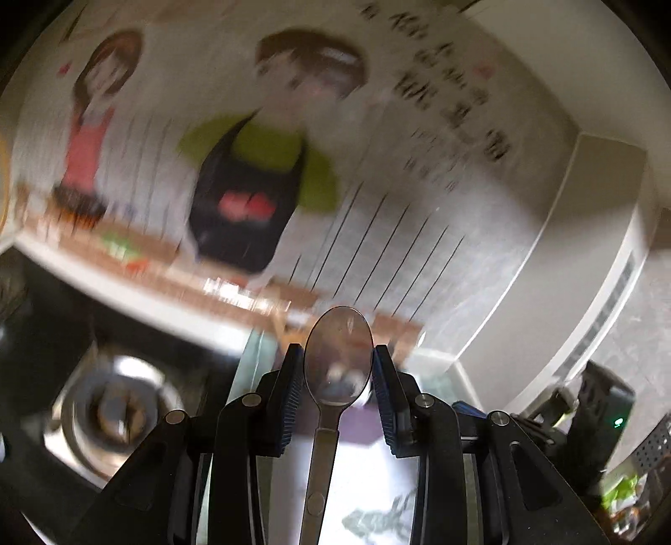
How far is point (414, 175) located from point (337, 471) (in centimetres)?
44.2

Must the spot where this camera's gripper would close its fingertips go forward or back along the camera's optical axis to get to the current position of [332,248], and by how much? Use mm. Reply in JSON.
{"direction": "forward", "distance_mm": 273}

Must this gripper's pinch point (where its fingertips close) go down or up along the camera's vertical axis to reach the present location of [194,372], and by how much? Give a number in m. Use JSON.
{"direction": "down", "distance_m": 0.093}

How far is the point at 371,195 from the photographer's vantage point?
365mm

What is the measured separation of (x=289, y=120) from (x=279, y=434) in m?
0.362

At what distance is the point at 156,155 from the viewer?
0.297 m

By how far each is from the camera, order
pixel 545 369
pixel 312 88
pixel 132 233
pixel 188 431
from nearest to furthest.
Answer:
pixel 188 431 → pixel 312 88 → pixel 545 369 → pixel 132 233

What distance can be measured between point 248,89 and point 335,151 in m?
0.161

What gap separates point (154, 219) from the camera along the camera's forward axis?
348mm

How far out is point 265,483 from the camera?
9.17 inches

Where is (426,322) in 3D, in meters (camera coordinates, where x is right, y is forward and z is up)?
(0.180, 0.494, -0.079)

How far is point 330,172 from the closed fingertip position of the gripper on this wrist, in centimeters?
28.8

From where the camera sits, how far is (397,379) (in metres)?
0.093

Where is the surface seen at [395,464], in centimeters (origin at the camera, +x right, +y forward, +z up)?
(9.1, 32.1, -28.1)

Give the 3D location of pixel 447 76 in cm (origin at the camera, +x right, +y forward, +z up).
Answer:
(16.9, 27.0, 31.6)

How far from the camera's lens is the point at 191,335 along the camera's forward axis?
372 millimetres

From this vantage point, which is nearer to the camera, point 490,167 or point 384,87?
point 384,87

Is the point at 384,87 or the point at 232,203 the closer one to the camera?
the point at 384,87

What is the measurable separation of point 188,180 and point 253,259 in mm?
170

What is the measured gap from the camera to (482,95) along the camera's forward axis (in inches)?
11.14

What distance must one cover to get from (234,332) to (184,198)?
24.5 cm

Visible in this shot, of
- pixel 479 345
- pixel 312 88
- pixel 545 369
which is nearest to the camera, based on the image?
pixel 312 88

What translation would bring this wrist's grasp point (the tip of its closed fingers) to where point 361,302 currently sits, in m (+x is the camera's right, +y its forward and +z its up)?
(0.044, 0.327, 0.000)

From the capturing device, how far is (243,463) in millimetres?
51

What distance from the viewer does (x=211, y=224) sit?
1.201ft

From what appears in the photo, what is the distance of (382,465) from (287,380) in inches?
13.26
